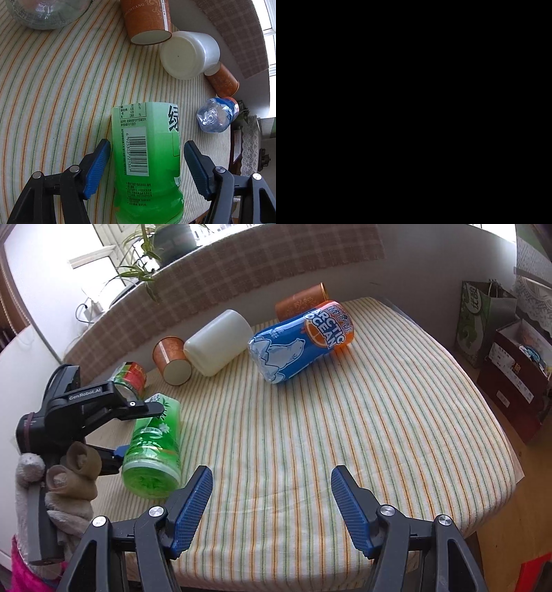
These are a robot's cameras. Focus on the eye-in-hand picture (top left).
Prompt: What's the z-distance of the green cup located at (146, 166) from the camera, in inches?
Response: 4in.

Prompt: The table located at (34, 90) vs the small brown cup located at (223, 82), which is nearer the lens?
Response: The table.

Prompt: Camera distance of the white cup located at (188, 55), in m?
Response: 0.15m.

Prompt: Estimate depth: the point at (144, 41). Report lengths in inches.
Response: 6in.

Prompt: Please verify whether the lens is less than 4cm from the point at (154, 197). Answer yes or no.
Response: No.

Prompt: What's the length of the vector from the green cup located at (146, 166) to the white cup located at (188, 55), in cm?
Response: 14cm.

